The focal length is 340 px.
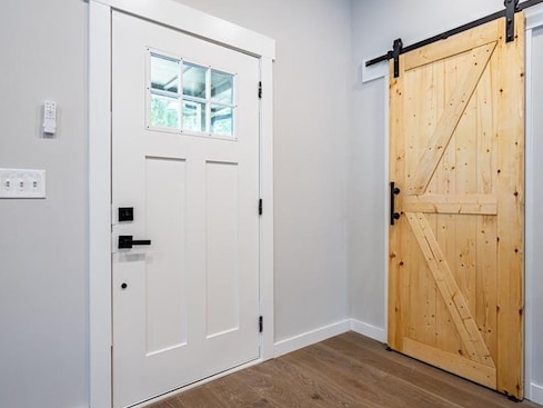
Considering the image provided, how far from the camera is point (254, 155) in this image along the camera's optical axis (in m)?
2.37

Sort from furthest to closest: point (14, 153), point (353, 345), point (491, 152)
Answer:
point (353, 345)
point (491, 152)
point (14, 153)

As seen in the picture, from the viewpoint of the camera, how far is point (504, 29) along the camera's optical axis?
201cm

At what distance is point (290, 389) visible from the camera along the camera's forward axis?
206 cm

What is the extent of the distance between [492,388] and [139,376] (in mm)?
2104

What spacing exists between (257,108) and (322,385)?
6.16 ft

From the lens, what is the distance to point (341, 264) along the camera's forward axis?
299cm

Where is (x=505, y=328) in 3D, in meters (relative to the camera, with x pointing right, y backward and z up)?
(1.41, -2.02, -0.75)

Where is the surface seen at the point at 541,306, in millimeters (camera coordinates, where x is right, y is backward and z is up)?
(1548, -1921, -586)

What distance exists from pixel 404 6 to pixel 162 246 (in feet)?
8.27

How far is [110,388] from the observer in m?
1.77

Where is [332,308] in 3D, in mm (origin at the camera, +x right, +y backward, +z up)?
(529, -2903, -902)

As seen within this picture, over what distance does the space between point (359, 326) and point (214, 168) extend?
6.20 feet

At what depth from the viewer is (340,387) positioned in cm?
209

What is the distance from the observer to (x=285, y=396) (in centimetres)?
199

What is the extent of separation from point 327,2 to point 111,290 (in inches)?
108

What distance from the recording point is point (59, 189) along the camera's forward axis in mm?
1650

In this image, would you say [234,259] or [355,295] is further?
[355,295]

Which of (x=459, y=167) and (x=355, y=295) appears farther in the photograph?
(x=355, y=295)

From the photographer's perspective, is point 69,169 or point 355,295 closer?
point 69,169

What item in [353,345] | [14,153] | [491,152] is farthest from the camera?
[353,345]

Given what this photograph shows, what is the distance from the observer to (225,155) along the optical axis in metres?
2.22

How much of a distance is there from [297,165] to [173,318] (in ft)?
4.63
